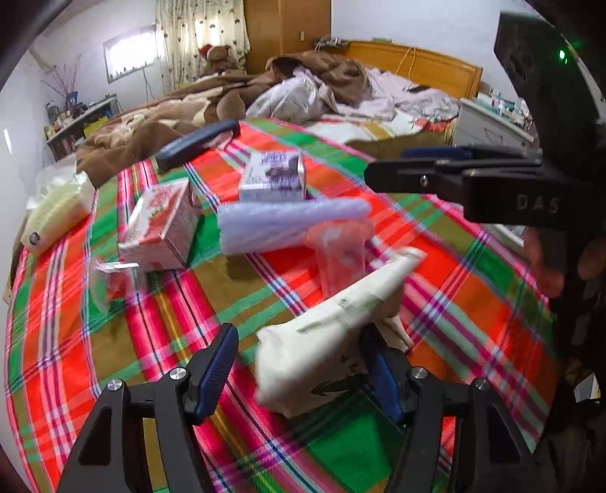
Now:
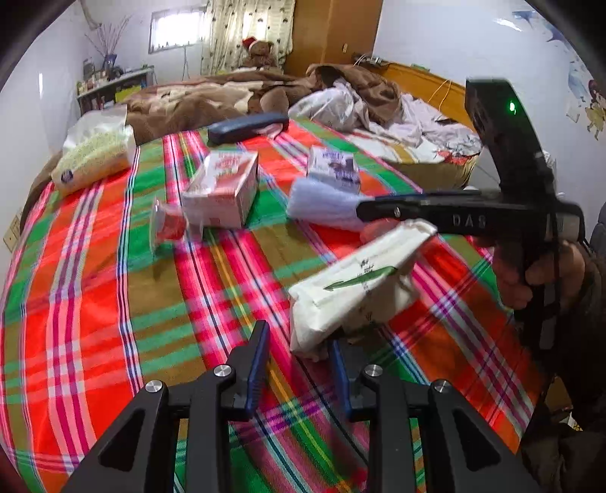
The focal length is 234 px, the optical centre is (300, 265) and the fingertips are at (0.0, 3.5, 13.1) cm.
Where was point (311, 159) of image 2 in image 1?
[246, 171]
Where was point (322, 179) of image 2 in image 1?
[257, 194]
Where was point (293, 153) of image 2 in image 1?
[243, 161]
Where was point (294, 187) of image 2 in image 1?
[220, 217]
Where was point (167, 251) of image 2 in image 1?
[119, 306]
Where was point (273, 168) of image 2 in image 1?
[219, 186]
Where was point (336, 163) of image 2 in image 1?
[277, 168]
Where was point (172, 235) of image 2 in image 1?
[117, 292]
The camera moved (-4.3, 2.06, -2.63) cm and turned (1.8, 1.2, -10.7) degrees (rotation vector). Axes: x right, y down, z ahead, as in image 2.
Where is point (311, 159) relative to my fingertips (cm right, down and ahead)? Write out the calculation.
Match in image 1: (246, 171)
Lens distortion: too large to triangulate
Estimated depth ≈ 21.2 cm
Right of the camera ≈ 1.1 cm
Down from the camera ≈ -10.5 cm
From the fingertips = (right, down, depth) − fingertips = (1.1, -10.5, 21.2) − (0.0, 3.5, 13.1) = (1.1, -14.0, 8.1) cm
Would closing now pinch that exact spot? no
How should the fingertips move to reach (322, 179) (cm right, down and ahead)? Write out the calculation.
Match in image 1: (257, 194)
Lens distortion: small
Corrected for the turn = (257, 194) rotated by (-1.8, -1.2, 10.7) degrees = (266, 195)
Parallax in x = 266 − 322 = -56 px
Pixels from centre = 266 − 300 = -34 px
Depth = (focal length × move right − pixels from centre × move ahead) ÷ parallax = (234 × (-4.3) − (-34) × (-2.63)) ÷ (-56) = (-1006.2 − 89.42) ÷ (-56) = -1095.62 ÷ (-56) = 19.6 cm
Right of the camera ≈ 2.0 cm
Down from the camera ≈ -7.7 cm
From the fingertips = (right, down, depth) − fingertips = (2.0, -7.7, 19.6) − (0.0, 3.5, 13.1) = (2.0, -11.2, 6.5) cm
Would closing now pinch that exact spot? no
